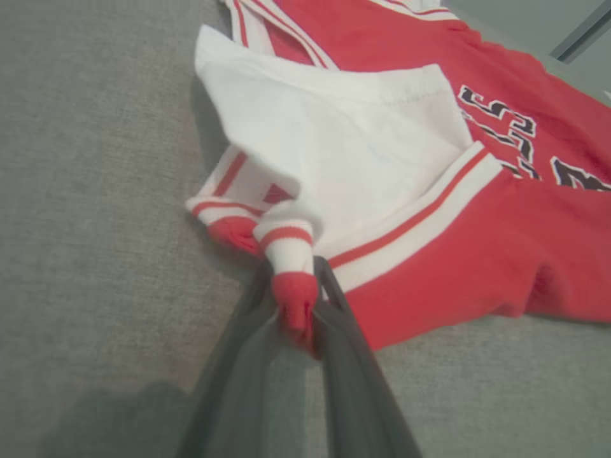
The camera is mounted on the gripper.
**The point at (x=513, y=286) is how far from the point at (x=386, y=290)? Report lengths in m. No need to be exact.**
approx. 0.07 m

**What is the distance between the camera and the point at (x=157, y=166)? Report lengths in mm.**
approx. 123 mm

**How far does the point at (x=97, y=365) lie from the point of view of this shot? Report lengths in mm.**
approx. 91 mm

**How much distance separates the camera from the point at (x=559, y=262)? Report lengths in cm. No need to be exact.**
approx. 16 cm

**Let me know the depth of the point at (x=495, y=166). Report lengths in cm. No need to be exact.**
approx. 17 cm

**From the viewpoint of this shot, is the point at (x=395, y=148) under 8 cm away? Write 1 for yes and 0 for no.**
0

